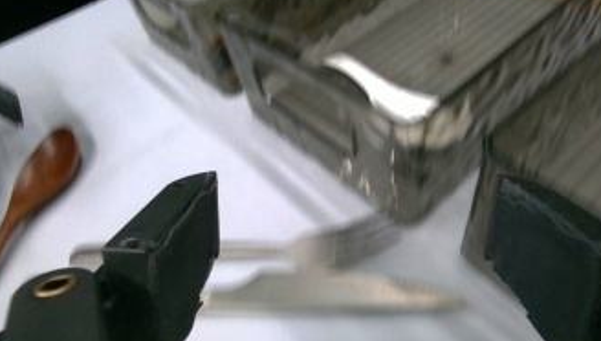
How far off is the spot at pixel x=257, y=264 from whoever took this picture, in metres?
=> 0.208 m
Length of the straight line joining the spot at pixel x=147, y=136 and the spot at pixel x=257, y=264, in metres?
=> 0.149 m
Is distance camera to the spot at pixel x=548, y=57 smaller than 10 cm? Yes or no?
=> no
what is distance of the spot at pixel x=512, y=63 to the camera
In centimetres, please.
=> 17.3 cm
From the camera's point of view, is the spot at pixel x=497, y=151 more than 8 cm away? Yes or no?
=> yes
